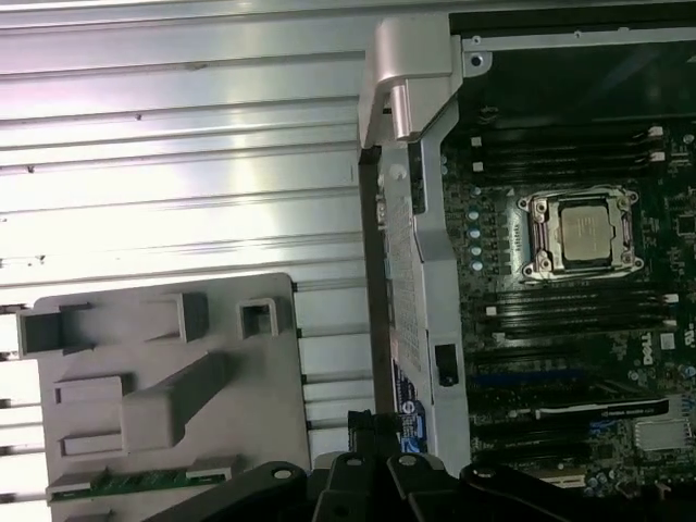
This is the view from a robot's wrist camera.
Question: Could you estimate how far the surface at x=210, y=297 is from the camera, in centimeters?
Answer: 35.9

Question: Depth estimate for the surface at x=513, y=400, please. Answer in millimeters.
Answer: 296

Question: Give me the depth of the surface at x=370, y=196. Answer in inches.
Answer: 13.8

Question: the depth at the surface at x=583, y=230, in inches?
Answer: 13.8

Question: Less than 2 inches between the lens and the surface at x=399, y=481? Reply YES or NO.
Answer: NO

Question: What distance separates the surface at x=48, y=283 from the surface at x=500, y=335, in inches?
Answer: 15.1

